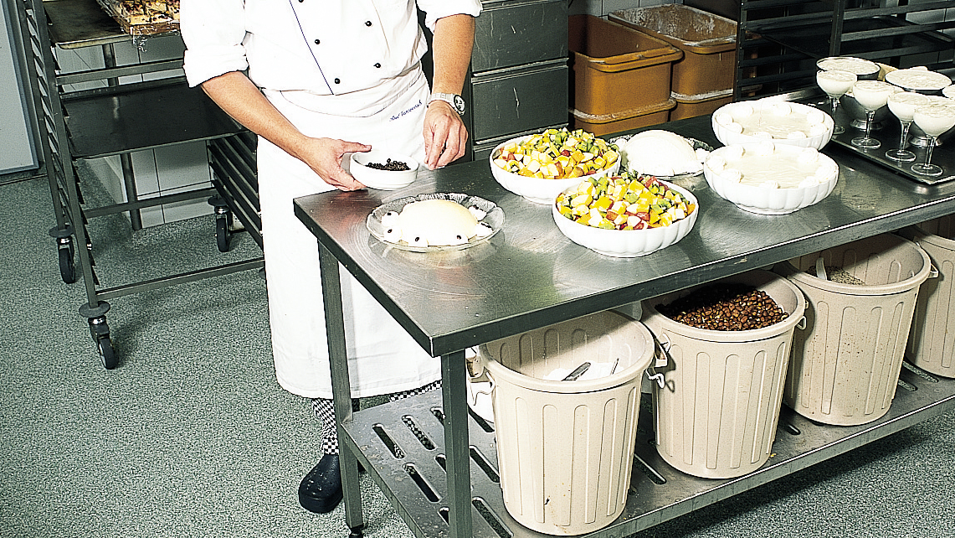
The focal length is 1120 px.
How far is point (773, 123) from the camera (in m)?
2.662
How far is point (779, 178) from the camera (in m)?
2.398
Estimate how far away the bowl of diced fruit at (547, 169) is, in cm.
245.3
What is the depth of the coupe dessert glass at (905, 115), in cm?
260.9
